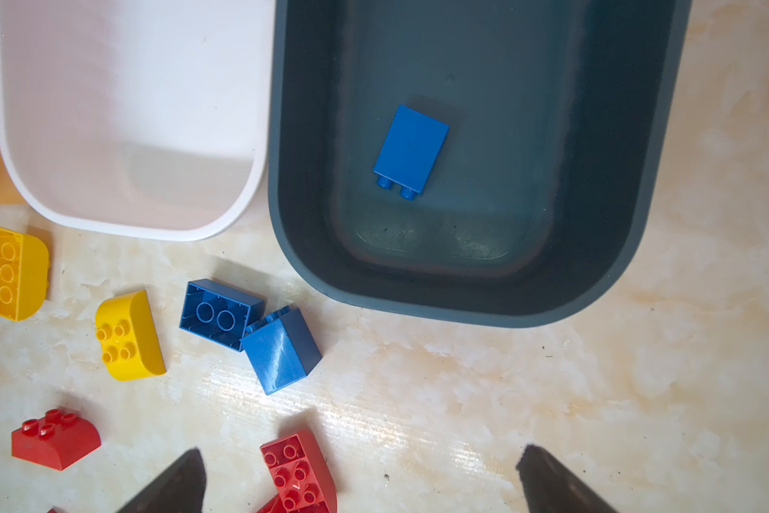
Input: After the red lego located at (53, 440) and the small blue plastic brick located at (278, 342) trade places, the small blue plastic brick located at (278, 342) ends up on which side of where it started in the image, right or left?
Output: Left
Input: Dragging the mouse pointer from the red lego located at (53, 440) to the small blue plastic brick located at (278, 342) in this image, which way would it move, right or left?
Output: Right
